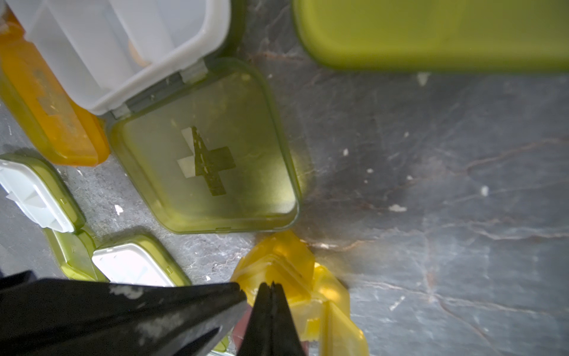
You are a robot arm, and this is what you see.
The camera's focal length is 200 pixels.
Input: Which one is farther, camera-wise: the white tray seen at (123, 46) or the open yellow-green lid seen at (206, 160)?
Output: Probably the open yellow-green lid.
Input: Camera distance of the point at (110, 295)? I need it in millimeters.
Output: 74 millimeters from the camera.
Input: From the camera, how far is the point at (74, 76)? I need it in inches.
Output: Somewhere near 3.4 inches.
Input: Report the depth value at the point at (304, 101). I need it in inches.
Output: 3.1 inches.
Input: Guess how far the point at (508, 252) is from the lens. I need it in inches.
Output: It's about 3.1 inches away.
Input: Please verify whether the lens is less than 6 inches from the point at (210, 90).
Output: yes
